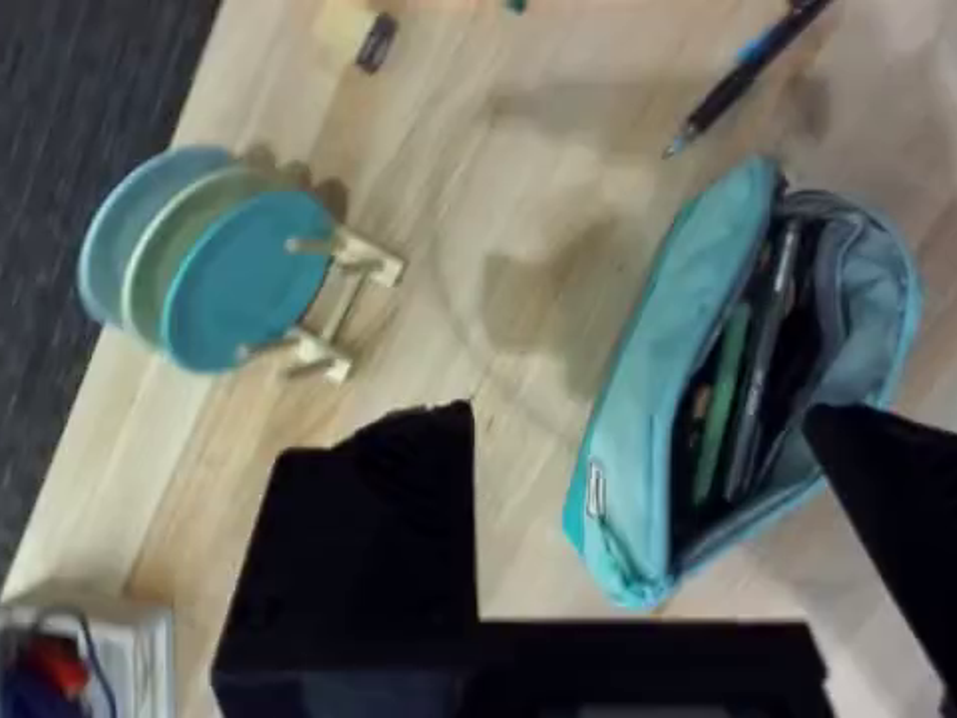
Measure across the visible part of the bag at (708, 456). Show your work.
Physical size ≈ 20.8 cm
Opposite edges: (634, 606), (838, 198)
Size in the image = √((838 − 634)² + (606 − 198)²) = 456 px
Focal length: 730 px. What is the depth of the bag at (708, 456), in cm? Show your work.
Depth = focal length × physical size / size in the image = 730 × 20.8 / 456 = 33.3 cm
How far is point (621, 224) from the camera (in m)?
0.398
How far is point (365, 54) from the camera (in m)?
0.392
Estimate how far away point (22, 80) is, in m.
1.472
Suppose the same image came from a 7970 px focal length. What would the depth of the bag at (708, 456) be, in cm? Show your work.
Depth = focal length × physical size / size in the image = 7970 × 20.8 / 456 = 363.5 cm
